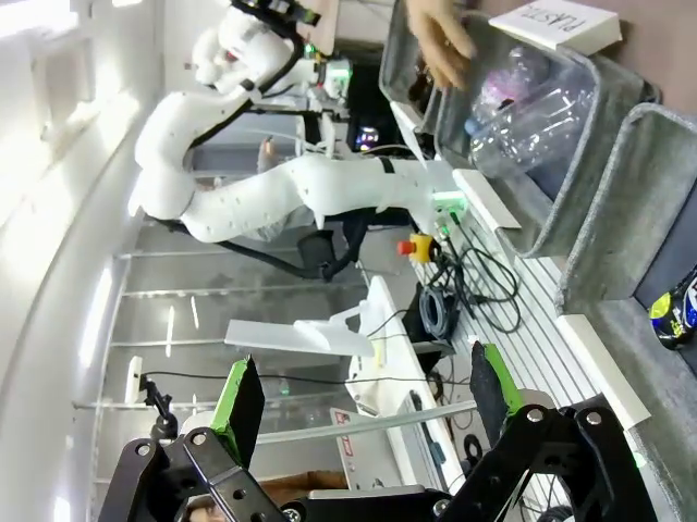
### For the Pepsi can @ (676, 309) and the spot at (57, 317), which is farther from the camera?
the spot at (57, 317)

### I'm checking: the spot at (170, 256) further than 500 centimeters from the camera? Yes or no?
no

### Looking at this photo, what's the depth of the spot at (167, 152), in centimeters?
about 69.8 centimeters

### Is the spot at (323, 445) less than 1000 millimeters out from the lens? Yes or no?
no

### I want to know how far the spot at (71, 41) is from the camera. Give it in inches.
about 78.3 inches

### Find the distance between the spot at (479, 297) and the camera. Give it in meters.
about 0.835 meters

